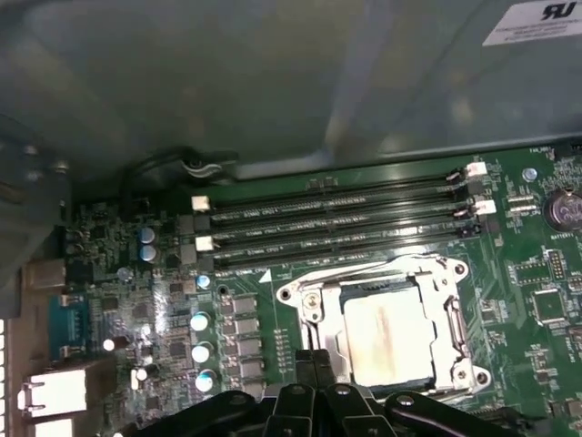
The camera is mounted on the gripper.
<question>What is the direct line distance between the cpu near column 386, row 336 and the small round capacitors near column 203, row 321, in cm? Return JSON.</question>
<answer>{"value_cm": 9.1}</answer>
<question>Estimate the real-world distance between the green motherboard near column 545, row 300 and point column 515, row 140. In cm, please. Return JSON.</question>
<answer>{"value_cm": 8.9}</answer>
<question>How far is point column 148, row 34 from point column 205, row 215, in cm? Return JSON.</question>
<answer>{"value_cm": 10.1}</answer>
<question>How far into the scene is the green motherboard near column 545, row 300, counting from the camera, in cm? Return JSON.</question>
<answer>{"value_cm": 19.1}</answer>
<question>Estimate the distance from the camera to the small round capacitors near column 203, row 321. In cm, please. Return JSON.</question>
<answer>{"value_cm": 17.7}</answer>
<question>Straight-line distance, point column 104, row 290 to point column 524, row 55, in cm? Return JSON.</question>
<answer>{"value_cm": 20.7}</answer>
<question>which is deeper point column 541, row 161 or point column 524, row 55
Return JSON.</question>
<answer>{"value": "point column 541, row 161"}</answer>
